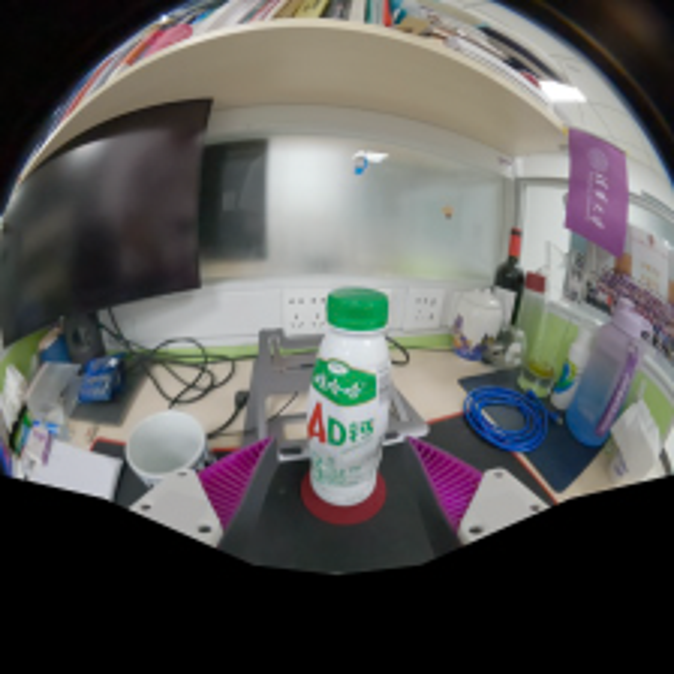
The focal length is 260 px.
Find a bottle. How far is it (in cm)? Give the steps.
Pixel: (350, 395)
Edges: (311, 397), (389, 397)
Size in the image = 389 - 311 = 78 px
True size ≈ 5.0 cm
Distance from the camera = focal length · true size / size in the image = 260 · 5.0 / 78 = 16.7 cm
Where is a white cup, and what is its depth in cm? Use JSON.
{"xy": [163, 443], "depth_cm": 19.1}
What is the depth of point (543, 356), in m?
0.376
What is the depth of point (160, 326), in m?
0.426
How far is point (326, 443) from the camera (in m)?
0.171
